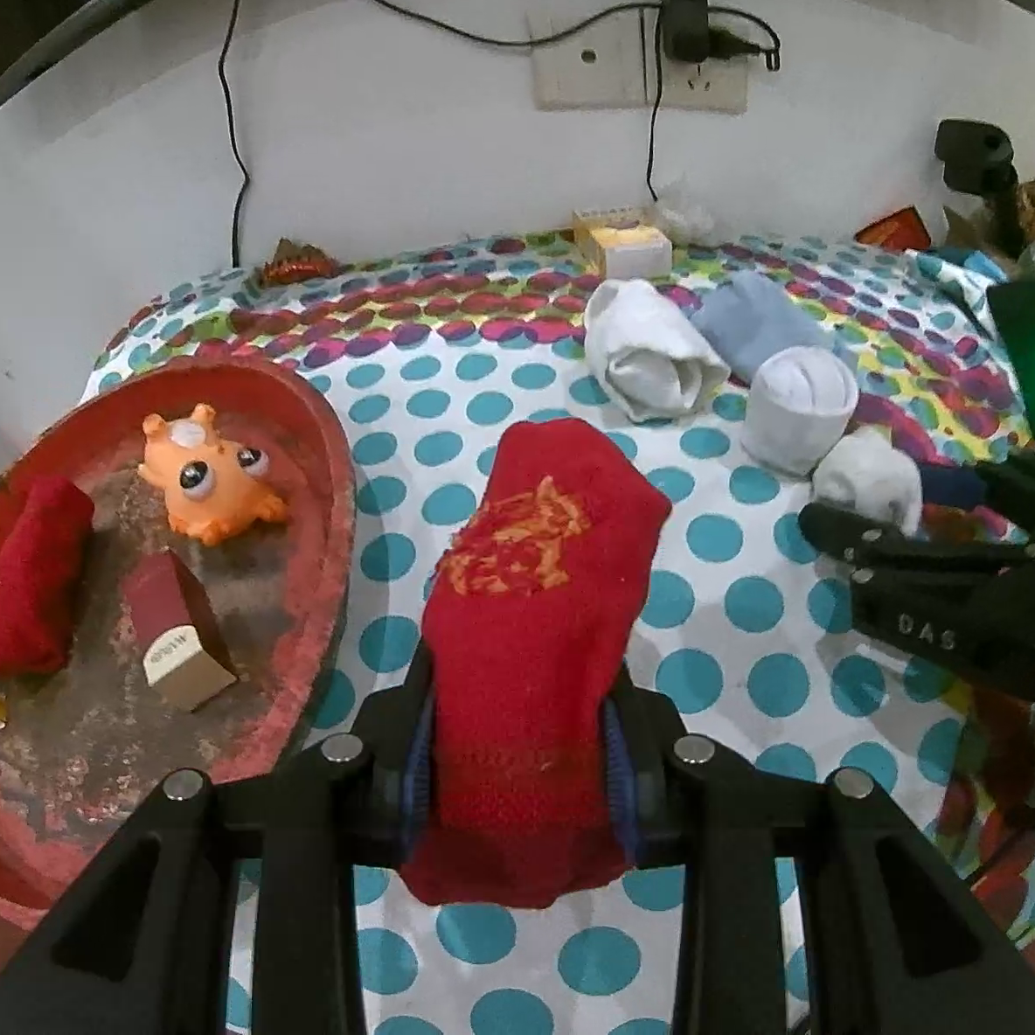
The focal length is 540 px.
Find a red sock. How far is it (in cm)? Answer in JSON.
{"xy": [537, 599], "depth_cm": 9.4}
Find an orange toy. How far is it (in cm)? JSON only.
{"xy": [207, 476], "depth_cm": 19.9}
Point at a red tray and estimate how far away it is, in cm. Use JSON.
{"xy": [114, 737], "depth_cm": 16.6}
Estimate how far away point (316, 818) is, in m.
0.059
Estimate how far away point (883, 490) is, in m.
0.172
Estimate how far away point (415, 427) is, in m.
0.270
